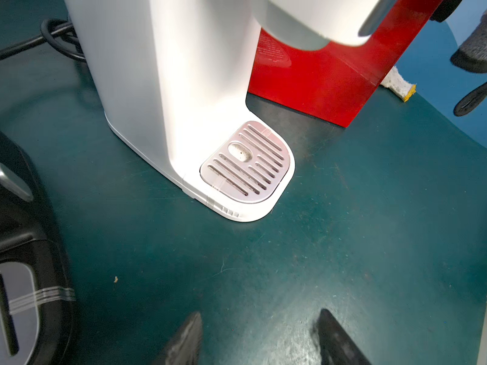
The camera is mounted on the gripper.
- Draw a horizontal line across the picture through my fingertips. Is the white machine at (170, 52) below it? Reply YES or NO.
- NO.
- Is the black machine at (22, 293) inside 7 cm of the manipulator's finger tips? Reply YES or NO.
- NO
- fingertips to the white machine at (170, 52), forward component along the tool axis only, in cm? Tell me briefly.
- Around 6.7 cm forward.
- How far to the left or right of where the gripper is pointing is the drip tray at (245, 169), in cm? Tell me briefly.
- 1.4 cm left, roughly.
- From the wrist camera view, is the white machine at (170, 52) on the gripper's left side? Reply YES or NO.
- YES
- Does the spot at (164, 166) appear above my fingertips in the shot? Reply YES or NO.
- YES.
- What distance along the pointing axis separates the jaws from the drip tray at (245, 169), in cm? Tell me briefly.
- Something like 12.2 cm.
